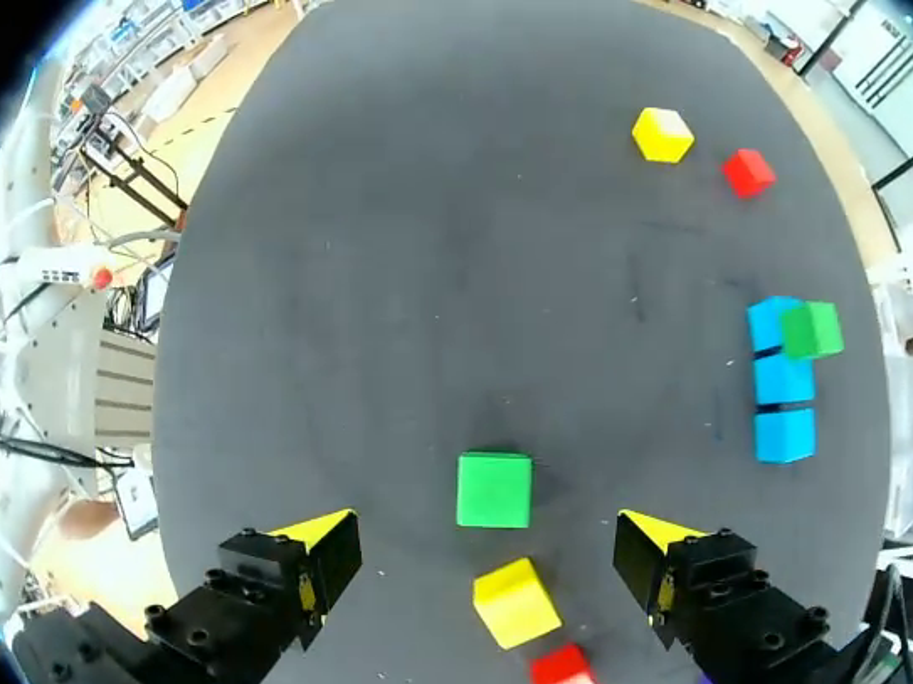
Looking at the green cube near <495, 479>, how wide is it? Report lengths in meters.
0.030
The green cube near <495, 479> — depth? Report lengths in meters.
0.143
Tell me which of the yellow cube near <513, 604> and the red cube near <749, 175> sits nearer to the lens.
yellow cube
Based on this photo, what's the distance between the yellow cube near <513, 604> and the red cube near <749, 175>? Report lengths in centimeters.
32.4
